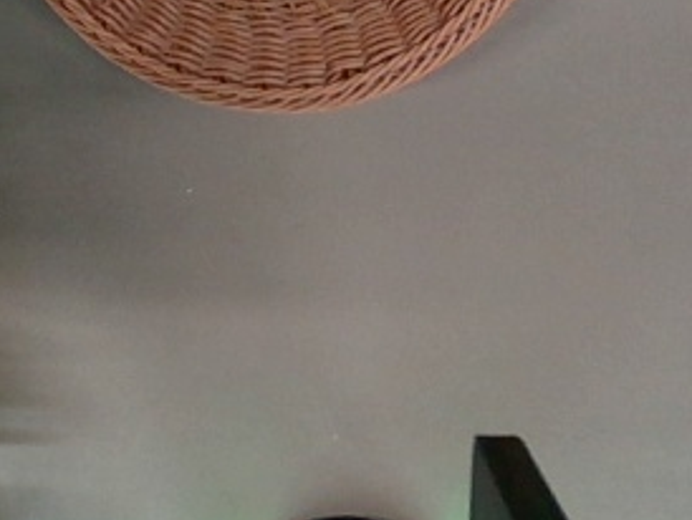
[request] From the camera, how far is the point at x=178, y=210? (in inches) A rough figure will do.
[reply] About 25 in.
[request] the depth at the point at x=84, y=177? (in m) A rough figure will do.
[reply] Around 0.62 m.
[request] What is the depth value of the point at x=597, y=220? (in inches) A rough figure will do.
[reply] Approximately 24 in.
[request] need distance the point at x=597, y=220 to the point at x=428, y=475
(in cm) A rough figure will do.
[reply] ~23 cm
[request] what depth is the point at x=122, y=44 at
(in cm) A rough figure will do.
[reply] Maybe 51 cm.
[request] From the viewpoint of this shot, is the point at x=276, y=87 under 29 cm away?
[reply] no
